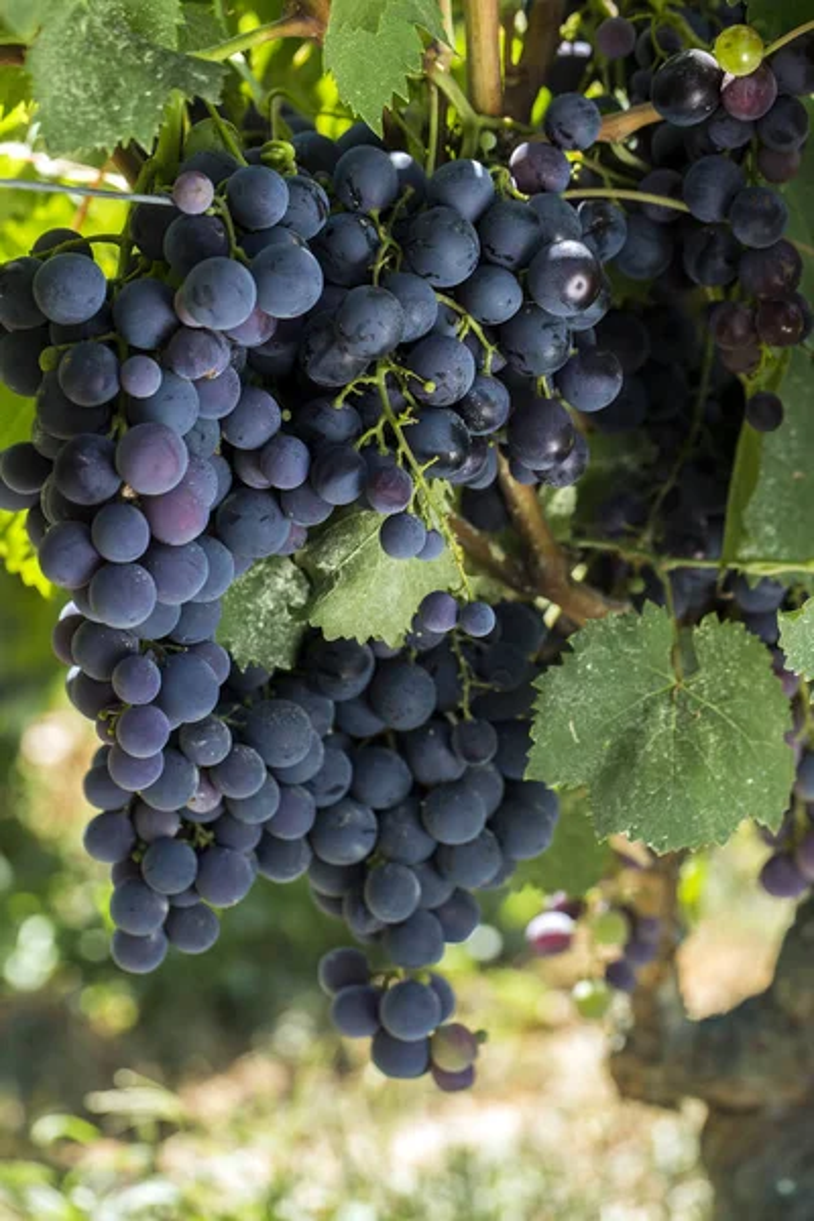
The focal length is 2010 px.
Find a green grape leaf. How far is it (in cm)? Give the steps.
Pixel: (666, 731)
Edge pixels: (538, 686), (792, 772)
Span in the image = sqrt((792 - 538)^2 + (772 - 686)^2) = 268 px
Real span: about 6.6 cm
Depth = focal length * real span / span in the image = 2010 * 6.6 / 268 = 49.5 cm
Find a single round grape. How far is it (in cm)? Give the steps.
Pixel: (442, 247)
Edge pixels: (428, 210), (456, 283)
Span in the image = sqrt((456 - 428)^2 + (283 - 210)^2) = 78 px
Real span: about 1.7 cm
Depth = focal length * real span / span in the image = 2010 * 1.7 / 78 = 43.8 cm
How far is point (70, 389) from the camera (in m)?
0.41
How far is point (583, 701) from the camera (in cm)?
49.1
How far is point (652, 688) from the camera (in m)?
0.50
